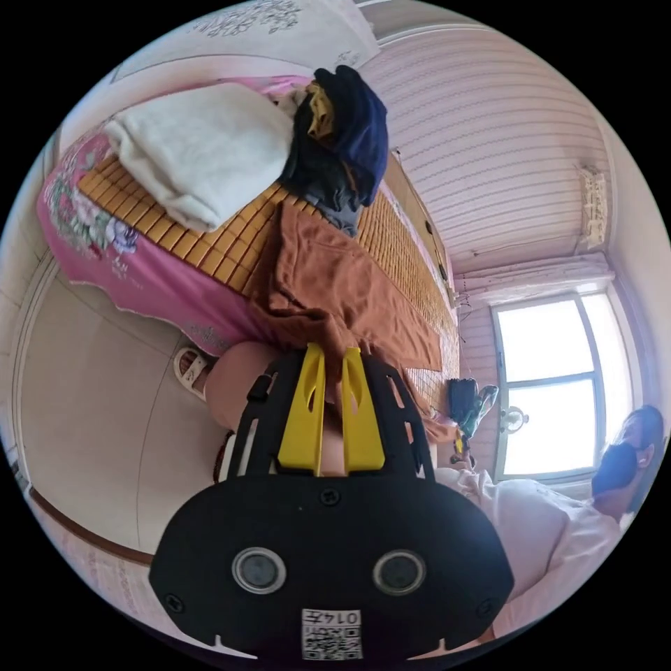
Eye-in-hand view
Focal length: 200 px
camera range to the spot at 192,319 = 36 centimeters
estimated 3D distance, the spot at 466,278 to the spot at 215,440 = 390 centimeters
point-to-point distance the spot at 497,237–the spot at 192,319 = 368 centimeters
